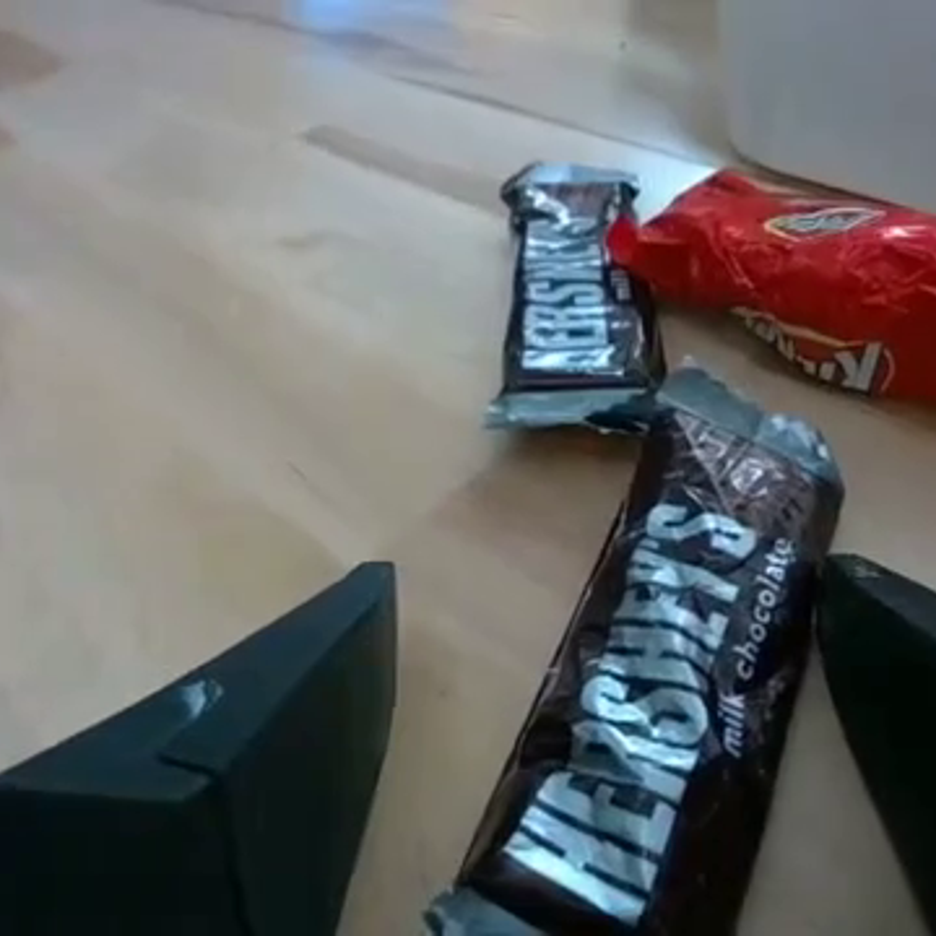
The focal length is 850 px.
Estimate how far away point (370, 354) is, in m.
0.152
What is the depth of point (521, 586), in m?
0.114
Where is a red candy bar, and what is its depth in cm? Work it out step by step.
Location: (911, 308)
Edge pixels: (856, 391), (901, 210)
Span in pixels = sqrt((901 - 856)^2 + (391 - 210)^2) = 187 px
Physical span: about 2.8 cm
Depth = focal length * physical span / span in pixels = 850 * 2.8 / 187 = 12.7 cm
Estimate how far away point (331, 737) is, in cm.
7.9
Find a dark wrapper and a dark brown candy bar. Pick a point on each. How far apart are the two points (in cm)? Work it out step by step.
Dark wrapper: pixel (627, 809), depth: about 8.3 cm
Dark brown candy bar: pixel (583, 336), depth: about 13.4 cm
Gap across the image: about 5.4 cm
Depth gap = 13.4 - 8.3 = 5.1 cm
Straight-line distance = sqrt(gap across the image^2 + depth gap^2) = sqrt(5.4^2 + 5.1^2) = 7.4 cm
